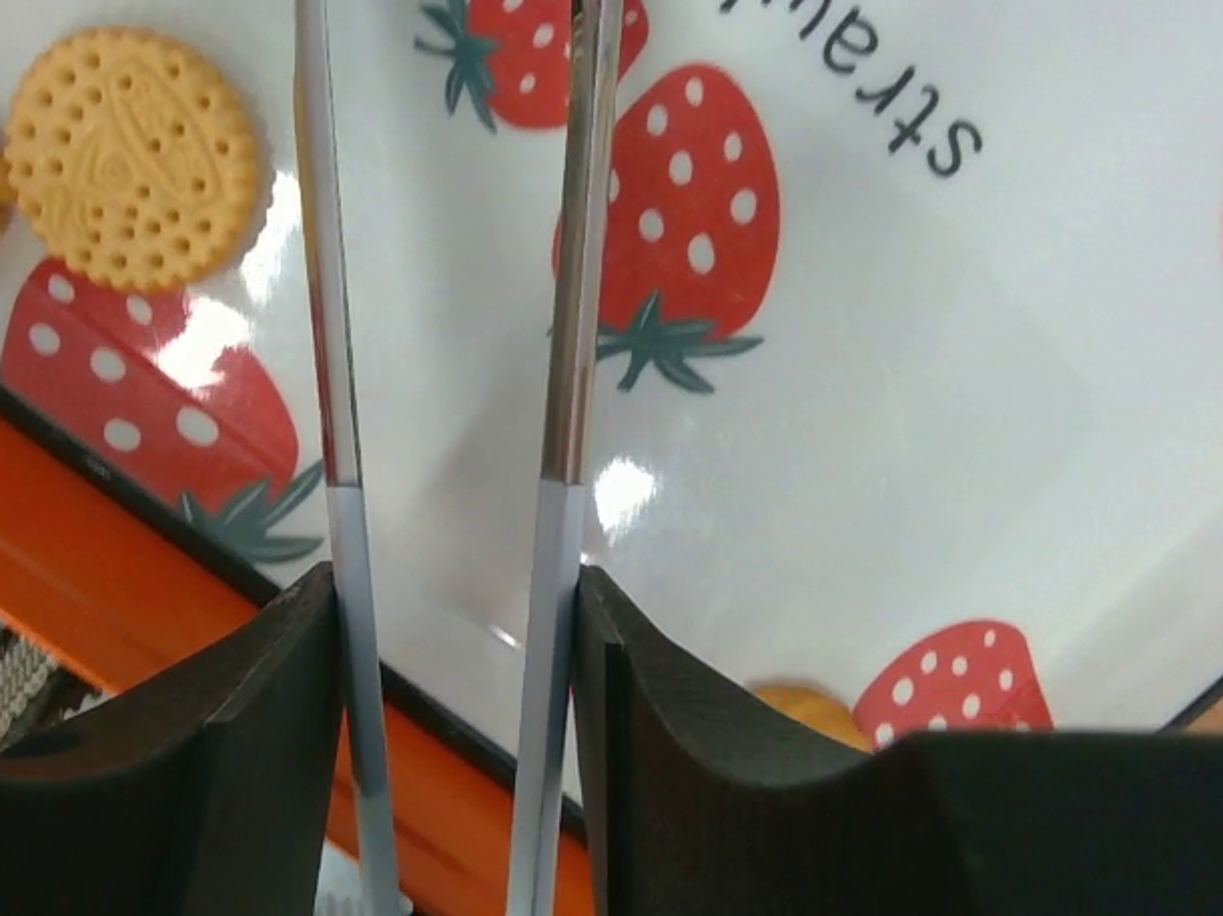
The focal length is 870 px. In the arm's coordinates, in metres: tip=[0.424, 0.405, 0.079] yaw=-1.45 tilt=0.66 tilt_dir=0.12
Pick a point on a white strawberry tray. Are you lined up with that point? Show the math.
White strawberry tray: pixel (979, 219)
Going straight down, the gripper lands at: (468, 518)
Error right in the image ≈ 0.105 m
Error up in the image ≈ 0.064 m
Image right, in the arm's axes = (cos(yaw), sin(yaw)) = (cos(-1.45), sin(-1.45)) = (0.121, -0.993)
Image up, in the arm's axes = (-sin(yaw), cos(yaw)) = (0.993, 0.121)
Move = error right · image right + error up · image up = 0.105 · (0.121, -0.993) + 0.064 · (0.993, 0.121) = (0.076, -0.097) m
New position = tip + move = (0.424, 0.405) + (0.076, -0.097) = (0.500, 0.308) m
Length of the move = √(0.076² + (-0.097)²) = 0.123 m
Lined up (within 0.02 m)? 0.123 ≥ 0.02, so no
